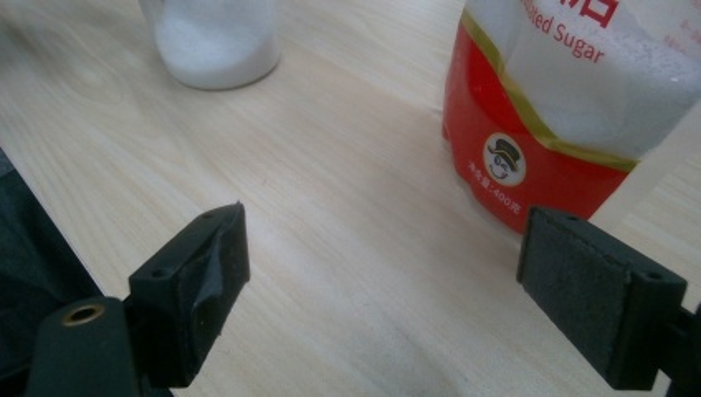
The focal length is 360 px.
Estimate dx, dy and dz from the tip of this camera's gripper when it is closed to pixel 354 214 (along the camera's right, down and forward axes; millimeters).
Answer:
(-7, 1, 60)

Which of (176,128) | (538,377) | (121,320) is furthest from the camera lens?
(176,128)

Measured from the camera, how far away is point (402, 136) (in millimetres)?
209

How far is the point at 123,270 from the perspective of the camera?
153mm

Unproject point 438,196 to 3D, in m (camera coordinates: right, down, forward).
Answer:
(0.044, -0.001, 0.180)

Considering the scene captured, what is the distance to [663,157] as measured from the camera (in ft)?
0.659

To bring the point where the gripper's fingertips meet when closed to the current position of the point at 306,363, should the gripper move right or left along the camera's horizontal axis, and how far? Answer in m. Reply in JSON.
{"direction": "left", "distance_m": 0.024}

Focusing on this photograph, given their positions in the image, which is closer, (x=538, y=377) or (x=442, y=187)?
(x=538, y=377)

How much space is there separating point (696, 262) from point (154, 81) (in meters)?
0.318

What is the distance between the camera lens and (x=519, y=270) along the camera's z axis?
9.7cm

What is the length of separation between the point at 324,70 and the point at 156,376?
22.3 centimetres

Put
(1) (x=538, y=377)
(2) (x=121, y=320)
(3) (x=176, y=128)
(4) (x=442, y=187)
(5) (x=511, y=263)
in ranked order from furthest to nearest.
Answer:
(3) (x=176, y=128) > (4) (x=442, y=187) > (5) (x=511, y=263) > (1) (x=538, y=377) > (2) (x=121, y=320)

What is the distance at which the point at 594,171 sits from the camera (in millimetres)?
115

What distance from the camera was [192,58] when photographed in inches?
8.63

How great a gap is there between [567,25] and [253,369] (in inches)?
5.95

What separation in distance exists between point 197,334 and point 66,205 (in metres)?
0.154

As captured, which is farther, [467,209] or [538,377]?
[467,209]

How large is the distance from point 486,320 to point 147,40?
305 millimetres

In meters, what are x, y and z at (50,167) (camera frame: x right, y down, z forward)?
(-0.161, -0.016, 0.191)

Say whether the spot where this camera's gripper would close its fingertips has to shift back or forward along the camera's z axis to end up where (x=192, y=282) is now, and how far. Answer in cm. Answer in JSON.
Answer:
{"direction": "back", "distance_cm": 4.5}

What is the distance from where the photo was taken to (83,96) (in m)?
0.232

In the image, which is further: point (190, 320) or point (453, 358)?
point (453, 358)

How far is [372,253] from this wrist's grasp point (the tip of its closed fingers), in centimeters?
5.0

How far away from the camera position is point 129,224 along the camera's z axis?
16.8 cm

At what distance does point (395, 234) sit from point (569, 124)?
81 millimetres

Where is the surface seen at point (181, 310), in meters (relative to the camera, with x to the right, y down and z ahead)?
(-0.030, 0.020, 0.064)

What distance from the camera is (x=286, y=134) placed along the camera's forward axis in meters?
0.209
